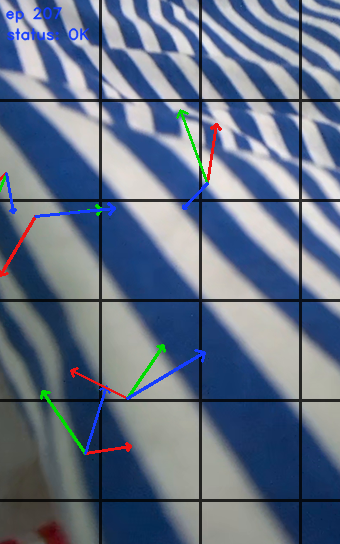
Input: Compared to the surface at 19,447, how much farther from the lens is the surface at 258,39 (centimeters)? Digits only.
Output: 3.5
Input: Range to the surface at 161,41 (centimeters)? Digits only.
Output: 14.6
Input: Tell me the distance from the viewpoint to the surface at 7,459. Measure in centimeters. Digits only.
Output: 12.6
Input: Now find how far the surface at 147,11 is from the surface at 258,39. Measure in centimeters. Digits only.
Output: 3.5
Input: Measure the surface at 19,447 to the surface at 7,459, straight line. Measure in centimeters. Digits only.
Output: 0.4
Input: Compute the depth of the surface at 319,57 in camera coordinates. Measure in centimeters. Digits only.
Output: 16.4
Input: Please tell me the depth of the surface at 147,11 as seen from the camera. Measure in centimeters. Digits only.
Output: 15.2
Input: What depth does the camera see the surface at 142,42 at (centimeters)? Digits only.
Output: 14.4
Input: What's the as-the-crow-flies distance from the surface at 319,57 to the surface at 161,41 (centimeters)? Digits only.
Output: 5.4
